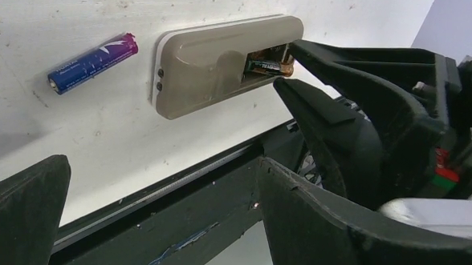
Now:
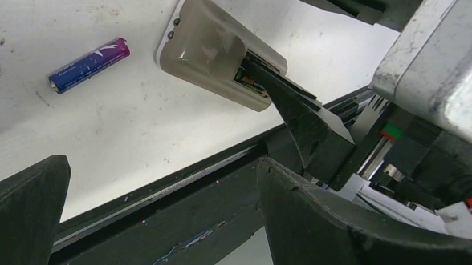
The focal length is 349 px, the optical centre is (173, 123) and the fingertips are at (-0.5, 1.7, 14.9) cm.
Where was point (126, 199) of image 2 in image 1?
[120, 202]
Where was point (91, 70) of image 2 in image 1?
[95, 69]
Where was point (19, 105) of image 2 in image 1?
[14, 105]
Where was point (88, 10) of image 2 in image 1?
[95, 0]
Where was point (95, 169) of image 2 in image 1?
[92, 173]
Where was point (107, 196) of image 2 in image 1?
[104, 201]
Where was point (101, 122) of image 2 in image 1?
[101, 124]
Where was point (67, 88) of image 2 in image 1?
[69, 88]
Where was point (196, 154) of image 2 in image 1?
[196, 156]
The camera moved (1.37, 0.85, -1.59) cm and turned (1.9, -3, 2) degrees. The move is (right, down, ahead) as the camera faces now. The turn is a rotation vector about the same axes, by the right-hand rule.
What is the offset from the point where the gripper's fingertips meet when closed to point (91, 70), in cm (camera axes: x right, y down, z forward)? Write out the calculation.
In image 1: (95, 69)
Lens distortion: small
Without the rotation = (95, 69) rotated by (-1.9, 3, -2) degrees = (113, 84)
Parallax in x = 113 − 91 = 22 px
Pixels from centre = 113 − 173 = -60 px
Depth = (focal length × move right − pixels from centre × move ahead) / parallax = (349 × 1.37 − (-60) × (-1.59)) / 22 = (478.13 − 95.4) / 22 = 382.73 / 22 = 17.4 cm
Right of the camera = (x − centre x) × depth / focal length = (91 − 173) × 17.4 / 349 = -4.1 cm
Down from the camera = (y − centre y) × depth / focal length = (70 − 123) × 17.4 / 349 = -2.6 cm
From the fingertips = (right, down, depth) − fingertips = (-4.1, -2.6, 17.4) − (-0.5, 1.7, 14.9) = (-3.6, -4.3, 2.5) cm
Is that point where the fingertips would close? no
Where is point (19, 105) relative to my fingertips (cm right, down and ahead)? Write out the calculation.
In image 1: (14, 105)
Lens distortion: small
Without the rotation = (14, 105) rotated by (-1.9, 3, -2) degrees = (35, 122)
Parallax in y = 122 − 105 = 17 px
Pixels from centre = 122 − 123 = -1 px
Depth = (focal length × move down − pixels from centre × move ahead) / parallax = (349 × 0.85 − (-1) × (-1.59)) / 17 = (296.65 − 1.59) / 17 = 295.06 / 17 = 17.4 cm
Right of the camera = (x − centre x) × depth / focal length = (19 − 173) × 17.4 / 349 = -7.7 cm
Down from the camera = (y − centre y) × depth / focal length = (105 − 123) × 17.4 / 349 = -0.9 cm
From the fingertips = (right, down, depth) − fingertips = (-7.7, -0.9, 17.4) − (-0.5, 1.7, 14.9) = (-7.2, -2.6, 2.5) cm
Is that point where the fingertips would close? no
